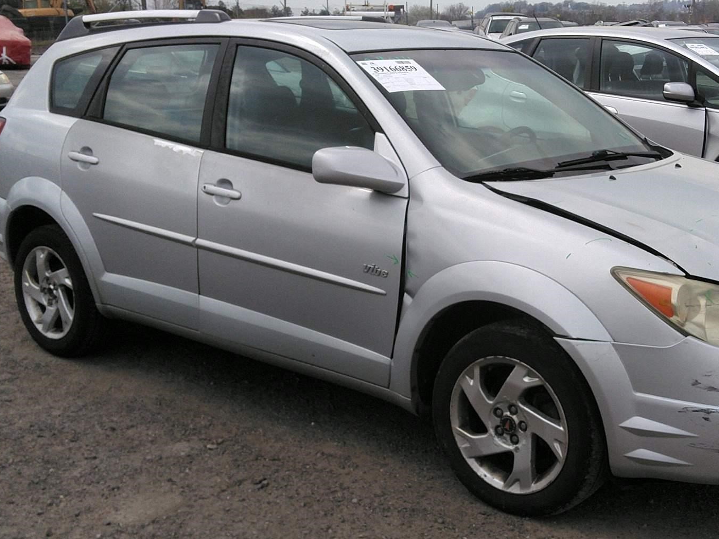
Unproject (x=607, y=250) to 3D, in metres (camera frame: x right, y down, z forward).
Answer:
(0.84, -0.06, 3.30)

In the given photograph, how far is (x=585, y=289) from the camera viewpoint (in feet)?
10.7

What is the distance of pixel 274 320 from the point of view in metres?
4.19

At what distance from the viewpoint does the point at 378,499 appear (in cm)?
374

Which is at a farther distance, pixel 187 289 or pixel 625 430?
pixel 187 289

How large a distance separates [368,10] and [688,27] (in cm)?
1348

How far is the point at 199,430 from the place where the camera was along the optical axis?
443 centimetres

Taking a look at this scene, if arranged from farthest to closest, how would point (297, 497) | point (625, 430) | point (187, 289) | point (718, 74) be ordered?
point (718, 74)
point (187, 289)
point (297, 497)
point (625, 430)

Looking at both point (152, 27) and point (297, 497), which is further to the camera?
point (152, 27)

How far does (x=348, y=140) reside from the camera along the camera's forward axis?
4009 mm

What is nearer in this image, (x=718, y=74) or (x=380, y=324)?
(x=380, y=324)

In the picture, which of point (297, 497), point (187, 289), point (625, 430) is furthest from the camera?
point (187, 289)

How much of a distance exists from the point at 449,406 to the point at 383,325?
419mm

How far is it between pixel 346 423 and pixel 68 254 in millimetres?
1733

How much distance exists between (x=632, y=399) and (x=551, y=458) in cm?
43

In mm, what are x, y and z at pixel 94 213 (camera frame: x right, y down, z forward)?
(-1284, -270, 4904)

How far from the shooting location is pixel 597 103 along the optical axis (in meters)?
4.92

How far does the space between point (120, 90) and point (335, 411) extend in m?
1.91

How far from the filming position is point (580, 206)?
3.56 metres

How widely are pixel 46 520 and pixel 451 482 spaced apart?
1512 mm

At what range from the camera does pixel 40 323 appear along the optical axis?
5.46 metres

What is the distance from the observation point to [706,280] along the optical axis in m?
3.20

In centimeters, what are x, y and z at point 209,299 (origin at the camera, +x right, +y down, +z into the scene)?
(-66, 13, 445)
